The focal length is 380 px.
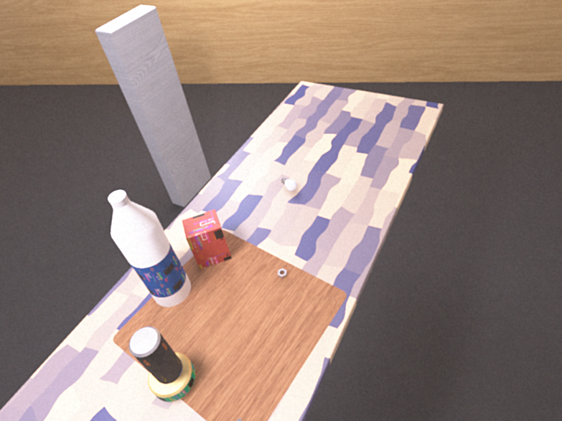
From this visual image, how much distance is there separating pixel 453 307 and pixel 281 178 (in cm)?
105.4

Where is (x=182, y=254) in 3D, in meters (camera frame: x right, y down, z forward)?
(-0.250, 0.111, 0.971)

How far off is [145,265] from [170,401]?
26.2cm

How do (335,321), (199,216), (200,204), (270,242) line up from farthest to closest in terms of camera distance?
(200,204) > (270,242) > (199,216) > (335,321)

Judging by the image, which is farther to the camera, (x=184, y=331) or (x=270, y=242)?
(x=270, y=242)

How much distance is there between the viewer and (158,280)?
0.793m

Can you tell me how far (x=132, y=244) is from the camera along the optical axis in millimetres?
703

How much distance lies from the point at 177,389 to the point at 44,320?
1.496 metres

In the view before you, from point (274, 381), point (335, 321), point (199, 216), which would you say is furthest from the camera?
point (199, 216)

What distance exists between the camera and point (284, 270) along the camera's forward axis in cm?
89.1

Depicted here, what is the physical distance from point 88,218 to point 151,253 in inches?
71.16

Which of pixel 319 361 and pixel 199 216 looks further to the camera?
pixel 199 216

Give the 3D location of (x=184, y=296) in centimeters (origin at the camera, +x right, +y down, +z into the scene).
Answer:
(-22.0, 19.7, 87.4)

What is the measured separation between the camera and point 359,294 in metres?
0.854

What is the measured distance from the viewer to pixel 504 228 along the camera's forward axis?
6.284 feet

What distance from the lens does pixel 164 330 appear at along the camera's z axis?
2.724ft

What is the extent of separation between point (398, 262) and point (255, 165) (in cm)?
100.8

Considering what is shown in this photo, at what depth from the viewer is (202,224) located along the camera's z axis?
867 millimetres

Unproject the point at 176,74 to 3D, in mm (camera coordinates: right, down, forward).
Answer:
(-525, -683, 1912)

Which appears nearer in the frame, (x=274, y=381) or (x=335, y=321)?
(x=274, y=381)

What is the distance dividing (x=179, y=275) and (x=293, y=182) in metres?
0.411

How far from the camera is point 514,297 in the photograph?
5.441ft

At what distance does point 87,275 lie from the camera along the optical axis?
6.566 ft
